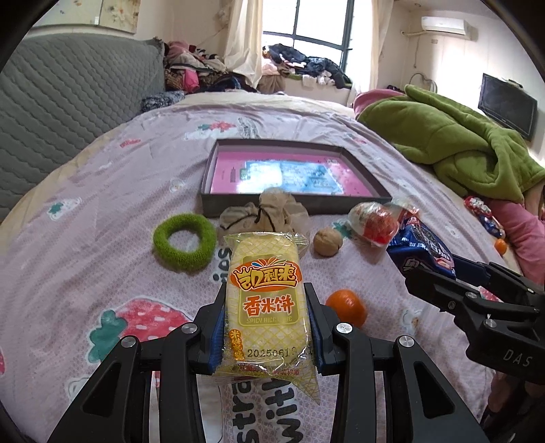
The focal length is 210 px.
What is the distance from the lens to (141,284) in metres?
0.175

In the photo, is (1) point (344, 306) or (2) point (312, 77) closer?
(1) point (344, 306)

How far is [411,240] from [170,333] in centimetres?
14.2

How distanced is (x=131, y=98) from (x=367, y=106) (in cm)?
120.2

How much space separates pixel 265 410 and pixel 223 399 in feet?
0.103

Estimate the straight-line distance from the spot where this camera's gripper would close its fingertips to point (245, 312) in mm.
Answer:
43

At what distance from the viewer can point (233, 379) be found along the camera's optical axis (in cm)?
12.6

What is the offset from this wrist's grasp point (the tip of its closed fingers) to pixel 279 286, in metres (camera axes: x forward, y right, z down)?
(-0.031, 0.005, -0.009)

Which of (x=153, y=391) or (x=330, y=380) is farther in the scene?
(x=330, y=380)

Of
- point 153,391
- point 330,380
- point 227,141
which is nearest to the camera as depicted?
point 153,391

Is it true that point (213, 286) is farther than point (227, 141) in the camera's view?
No

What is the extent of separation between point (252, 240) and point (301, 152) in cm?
38.9

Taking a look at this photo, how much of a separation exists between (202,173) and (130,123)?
58.9 centimetres

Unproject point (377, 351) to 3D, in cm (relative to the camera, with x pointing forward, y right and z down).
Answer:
(6.5, 4.2, 4.6)

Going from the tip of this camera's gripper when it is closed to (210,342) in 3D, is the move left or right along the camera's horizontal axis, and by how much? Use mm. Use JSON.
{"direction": "left", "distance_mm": 22}

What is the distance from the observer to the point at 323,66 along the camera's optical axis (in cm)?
211.0

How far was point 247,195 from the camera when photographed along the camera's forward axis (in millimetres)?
264

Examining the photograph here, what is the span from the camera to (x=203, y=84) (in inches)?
55.89

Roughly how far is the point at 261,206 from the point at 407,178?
1.448 feet

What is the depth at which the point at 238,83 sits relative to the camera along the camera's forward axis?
65.45 inches

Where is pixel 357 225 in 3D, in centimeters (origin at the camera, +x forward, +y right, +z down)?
(24.3, 10.8, -1.1)

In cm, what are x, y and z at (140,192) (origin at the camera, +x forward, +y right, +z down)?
(28.7, -20.6, -6.6)

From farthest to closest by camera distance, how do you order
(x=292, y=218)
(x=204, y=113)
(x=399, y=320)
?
(x=204, y=113) > (x=292, y=218) > (x=399, y=320)

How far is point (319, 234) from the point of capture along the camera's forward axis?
22.6 centimetres

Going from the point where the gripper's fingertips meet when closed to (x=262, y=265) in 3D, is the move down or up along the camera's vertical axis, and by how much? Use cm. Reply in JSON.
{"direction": "up", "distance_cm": 1.8}

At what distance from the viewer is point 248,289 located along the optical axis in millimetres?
98

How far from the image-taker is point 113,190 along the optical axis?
0.944 feet
